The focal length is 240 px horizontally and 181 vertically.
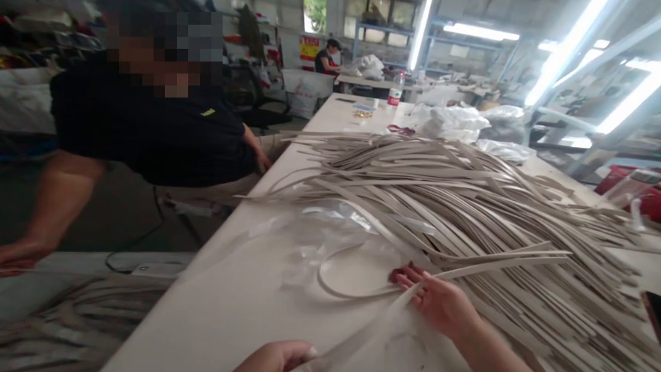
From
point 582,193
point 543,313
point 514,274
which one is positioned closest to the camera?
point 543,313

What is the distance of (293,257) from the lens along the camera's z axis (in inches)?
17.98

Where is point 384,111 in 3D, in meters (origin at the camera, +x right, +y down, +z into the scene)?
(0.409, -0.722, 1.769)

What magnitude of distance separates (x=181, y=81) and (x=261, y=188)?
37.6cm

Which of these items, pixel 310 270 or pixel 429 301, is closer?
pixel 429 301

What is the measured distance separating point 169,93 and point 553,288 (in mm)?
992

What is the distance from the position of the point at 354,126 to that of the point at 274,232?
1.008 m

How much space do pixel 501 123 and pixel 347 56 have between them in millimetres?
7563

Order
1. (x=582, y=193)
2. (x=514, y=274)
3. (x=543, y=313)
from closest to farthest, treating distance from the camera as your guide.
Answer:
(x=543, y=313)
(x=514, y=274)
(x=582, y=193)

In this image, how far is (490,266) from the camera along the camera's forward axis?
0.379 meters

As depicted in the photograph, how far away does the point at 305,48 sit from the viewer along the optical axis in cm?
705.3

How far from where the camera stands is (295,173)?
68.8 centimetres

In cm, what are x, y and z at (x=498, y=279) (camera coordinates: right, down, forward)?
(30.9, 23.0, 36.0)

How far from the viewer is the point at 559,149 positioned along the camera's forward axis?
1331 mm

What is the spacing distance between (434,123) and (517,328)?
3.285 ft

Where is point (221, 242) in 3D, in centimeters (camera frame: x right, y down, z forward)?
(-20.8, 15.0, 51.0)

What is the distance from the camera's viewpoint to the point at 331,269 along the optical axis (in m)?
0.428

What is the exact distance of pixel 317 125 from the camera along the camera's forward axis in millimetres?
1286

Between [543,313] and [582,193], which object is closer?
[543,313]

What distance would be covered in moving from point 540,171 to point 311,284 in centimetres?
117.8

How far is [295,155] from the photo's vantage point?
3.068ft

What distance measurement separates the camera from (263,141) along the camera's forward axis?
1233mm

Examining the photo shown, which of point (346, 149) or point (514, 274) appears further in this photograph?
point (346, 149)
